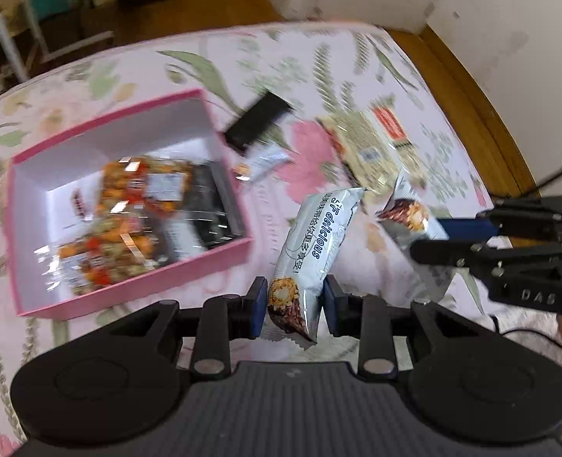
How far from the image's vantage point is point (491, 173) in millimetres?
1198

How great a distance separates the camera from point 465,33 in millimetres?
1173

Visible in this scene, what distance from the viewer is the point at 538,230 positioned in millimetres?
157

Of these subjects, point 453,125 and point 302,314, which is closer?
point 302,314

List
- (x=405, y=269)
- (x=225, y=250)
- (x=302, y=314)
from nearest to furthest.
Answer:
(x=302, y=314)
(x=225, y=250)
(x=405, y=269)

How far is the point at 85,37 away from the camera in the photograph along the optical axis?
948 mm

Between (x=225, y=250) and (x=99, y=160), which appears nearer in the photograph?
(x=225, y=250)

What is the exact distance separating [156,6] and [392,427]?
5.807ft

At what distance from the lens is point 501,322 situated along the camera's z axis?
34.6 cm

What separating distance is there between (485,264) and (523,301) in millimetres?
38

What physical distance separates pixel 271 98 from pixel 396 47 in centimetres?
45.3

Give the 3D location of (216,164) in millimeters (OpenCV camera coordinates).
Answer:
(-88, -86, 383)

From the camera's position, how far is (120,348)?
6.4cm

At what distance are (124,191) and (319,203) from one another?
0.281 meters

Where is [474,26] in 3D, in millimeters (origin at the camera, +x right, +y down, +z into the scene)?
(1115, -1161, 1086)

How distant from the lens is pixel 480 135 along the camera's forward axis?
50.23 inches

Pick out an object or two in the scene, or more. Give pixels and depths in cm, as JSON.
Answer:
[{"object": "silver-blue snack bar", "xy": [319, 243], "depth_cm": 14.6}, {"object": "black bar", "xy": [259, 119], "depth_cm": 42.5}, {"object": "small silver packet", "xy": [265, 162], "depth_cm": 40.9}, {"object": "large beige cracker pack", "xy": [370, 146], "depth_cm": 42.3}, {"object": "open pink box", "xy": [226, 255], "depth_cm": 29.0}]

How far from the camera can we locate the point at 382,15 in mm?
1309
